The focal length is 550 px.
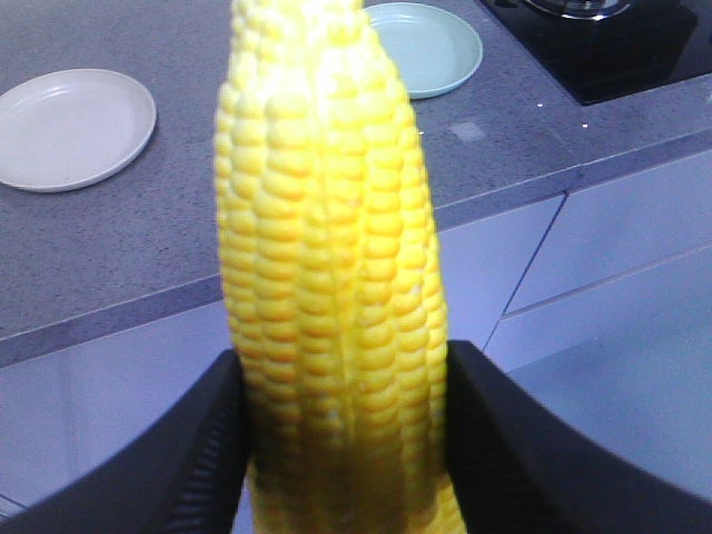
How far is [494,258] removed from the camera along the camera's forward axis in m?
0.738

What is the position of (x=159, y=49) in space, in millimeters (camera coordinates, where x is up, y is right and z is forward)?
(253, -243, 718)

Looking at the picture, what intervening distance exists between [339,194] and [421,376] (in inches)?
1.32

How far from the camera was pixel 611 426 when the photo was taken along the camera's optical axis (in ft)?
4.023

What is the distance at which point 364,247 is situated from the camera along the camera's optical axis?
9.3 centimetres

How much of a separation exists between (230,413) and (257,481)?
3.0 cm

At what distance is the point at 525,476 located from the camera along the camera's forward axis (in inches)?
2.92

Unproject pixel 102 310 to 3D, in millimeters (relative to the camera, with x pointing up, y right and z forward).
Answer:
(-61, -218, 494)

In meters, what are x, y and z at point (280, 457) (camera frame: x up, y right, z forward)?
(-0.029, -0.009, 0.074)

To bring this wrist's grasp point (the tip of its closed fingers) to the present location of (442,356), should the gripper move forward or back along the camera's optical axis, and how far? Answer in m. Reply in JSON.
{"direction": "back", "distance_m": 0.022}

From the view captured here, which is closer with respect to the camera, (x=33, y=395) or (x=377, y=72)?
(x=377, y=72)

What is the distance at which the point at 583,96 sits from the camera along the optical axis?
2.344ft

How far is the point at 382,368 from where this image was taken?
0.088 m

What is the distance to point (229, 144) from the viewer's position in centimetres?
9.4

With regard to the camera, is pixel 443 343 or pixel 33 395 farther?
pixel 33 395

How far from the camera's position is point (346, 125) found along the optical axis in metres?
0.091

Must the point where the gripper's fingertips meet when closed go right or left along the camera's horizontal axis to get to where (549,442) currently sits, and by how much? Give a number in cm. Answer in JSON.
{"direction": "right", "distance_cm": 2.9}

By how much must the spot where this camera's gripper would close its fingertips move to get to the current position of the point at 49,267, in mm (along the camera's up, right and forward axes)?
(7, -279, 397)

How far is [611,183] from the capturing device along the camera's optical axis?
0.701 meters

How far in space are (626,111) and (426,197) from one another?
0.712 m

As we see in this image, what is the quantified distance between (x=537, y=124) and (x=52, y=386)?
627mm

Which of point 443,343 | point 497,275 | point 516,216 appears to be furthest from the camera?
point 497,275

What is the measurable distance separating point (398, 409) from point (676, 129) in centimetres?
74.8

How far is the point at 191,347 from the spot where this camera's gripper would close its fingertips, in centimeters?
50.4

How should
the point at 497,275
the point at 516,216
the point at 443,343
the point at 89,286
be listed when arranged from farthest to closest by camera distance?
1. the point at 497,275
2. the point at 516,216
3. the point at 89,286
4. the point at 443,343

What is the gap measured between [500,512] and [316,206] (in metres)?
0.052

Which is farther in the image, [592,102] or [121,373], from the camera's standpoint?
[592,102]
